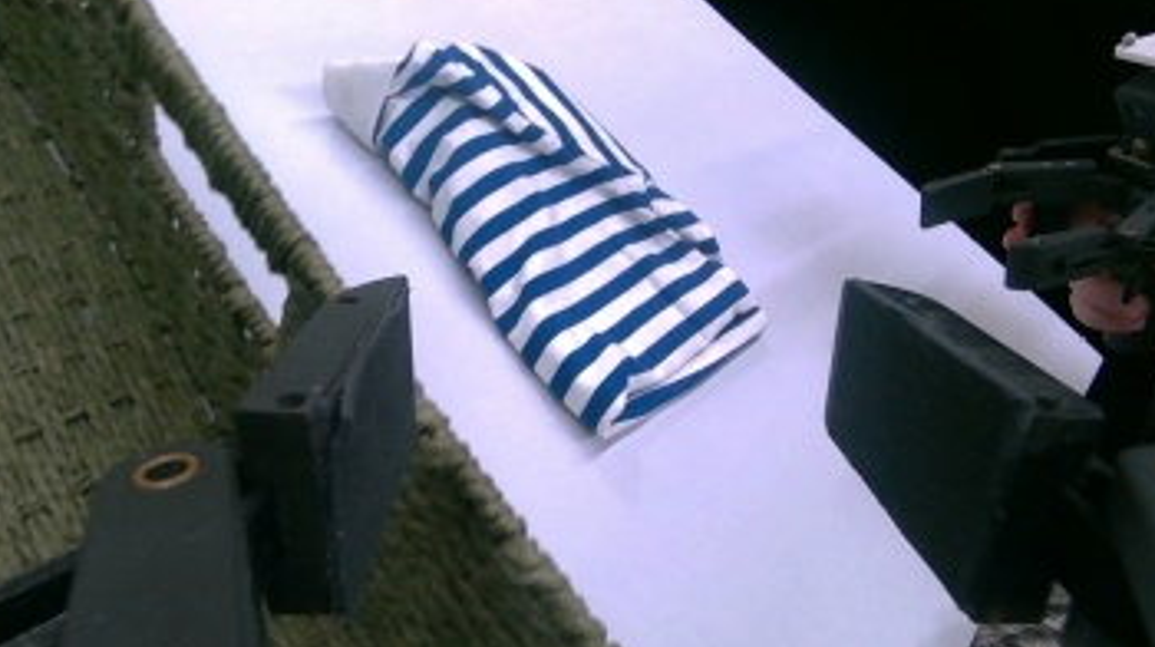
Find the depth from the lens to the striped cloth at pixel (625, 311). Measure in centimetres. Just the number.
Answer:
34.4
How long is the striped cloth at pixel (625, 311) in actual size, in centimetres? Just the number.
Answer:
20.4
